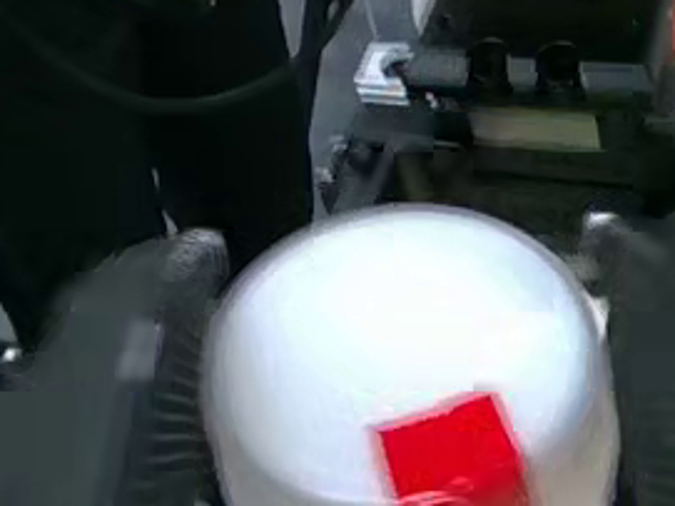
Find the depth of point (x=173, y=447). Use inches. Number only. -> 2.9
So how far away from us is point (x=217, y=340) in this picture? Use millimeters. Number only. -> 97
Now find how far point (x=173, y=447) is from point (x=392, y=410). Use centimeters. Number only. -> 2.1
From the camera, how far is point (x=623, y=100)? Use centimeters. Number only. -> 12.6
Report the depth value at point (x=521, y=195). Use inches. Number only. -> 5.7
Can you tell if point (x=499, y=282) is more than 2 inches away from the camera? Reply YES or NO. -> YES
